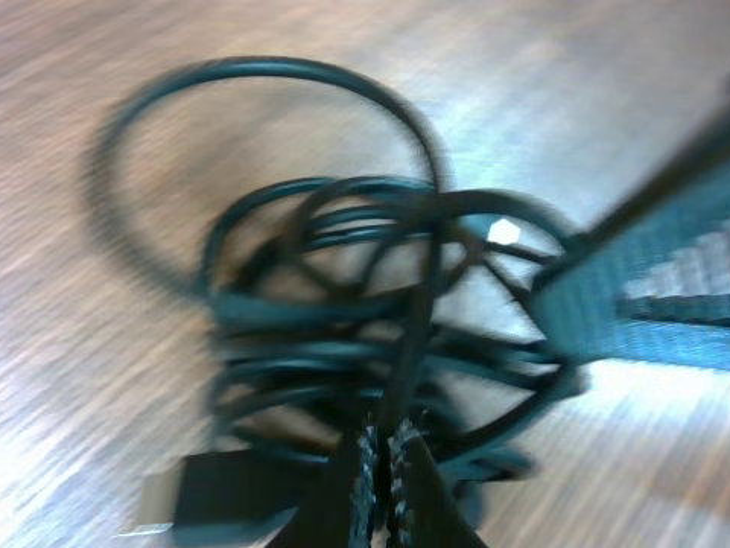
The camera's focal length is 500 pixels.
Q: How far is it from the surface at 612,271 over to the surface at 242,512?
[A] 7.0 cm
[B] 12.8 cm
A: B
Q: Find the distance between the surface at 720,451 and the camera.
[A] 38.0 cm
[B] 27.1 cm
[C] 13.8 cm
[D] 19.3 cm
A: B
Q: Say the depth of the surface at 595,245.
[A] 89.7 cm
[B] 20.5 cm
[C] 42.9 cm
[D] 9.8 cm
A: D
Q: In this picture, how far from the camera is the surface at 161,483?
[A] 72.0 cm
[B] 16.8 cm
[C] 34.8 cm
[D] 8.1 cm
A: B
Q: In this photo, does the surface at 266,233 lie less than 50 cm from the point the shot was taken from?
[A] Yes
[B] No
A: A
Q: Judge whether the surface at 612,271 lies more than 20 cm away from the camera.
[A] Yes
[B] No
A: B
